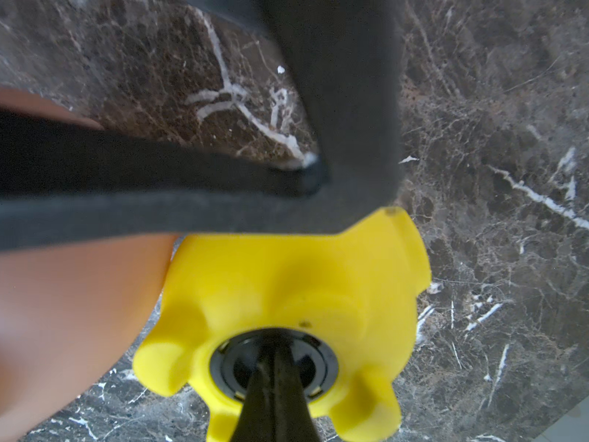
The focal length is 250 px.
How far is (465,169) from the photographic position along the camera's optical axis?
193 mm

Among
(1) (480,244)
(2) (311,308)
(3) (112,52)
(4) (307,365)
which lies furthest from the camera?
(1) (480,244)

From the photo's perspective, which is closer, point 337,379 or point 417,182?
point 337,379

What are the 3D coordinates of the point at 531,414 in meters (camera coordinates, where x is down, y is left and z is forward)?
(0.217, -0.284, 0.324)

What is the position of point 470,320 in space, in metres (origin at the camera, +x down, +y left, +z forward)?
(0.087, -0.163, 0.247)

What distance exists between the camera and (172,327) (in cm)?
7.4

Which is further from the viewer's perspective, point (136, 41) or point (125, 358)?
point (125, 358)

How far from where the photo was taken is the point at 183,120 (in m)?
0.138

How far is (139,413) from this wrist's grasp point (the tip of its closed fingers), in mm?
188

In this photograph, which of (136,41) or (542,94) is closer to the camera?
(136,41)

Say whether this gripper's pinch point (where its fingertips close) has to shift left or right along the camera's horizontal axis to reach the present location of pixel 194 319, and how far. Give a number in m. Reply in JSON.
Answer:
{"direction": "left", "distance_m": 0.025}

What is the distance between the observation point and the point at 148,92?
12.9 cm

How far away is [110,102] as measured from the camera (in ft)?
0.414

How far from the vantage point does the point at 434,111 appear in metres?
0.172

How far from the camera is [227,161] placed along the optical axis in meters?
0.034

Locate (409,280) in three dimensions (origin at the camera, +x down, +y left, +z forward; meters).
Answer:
(0.021, -0.043, 0.098)

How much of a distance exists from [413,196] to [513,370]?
0.794 feet

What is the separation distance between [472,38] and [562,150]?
118 mm

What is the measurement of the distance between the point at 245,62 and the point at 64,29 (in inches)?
3.54

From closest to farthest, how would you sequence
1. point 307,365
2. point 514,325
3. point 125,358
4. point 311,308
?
point 311,308, point 307,365, point 125,358, point 514,325

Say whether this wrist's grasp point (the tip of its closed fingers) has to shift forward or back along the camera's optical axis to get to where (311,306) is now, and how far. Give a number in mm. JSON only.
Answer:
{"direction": "back", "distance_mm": 28}

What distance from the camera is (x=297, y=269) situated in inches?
2.88

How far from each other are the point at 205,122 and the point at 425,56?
140mm

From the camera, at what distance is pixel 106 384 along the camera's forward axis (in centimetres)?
18.0

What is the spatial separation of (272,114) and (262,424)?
5.45 inches

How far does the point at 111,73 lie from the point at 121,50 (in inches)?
0.47

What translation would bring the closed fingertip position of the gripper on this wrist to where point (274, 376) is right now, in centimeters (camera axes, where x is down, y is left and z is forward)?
(-0.5, -0.1, -1.8)
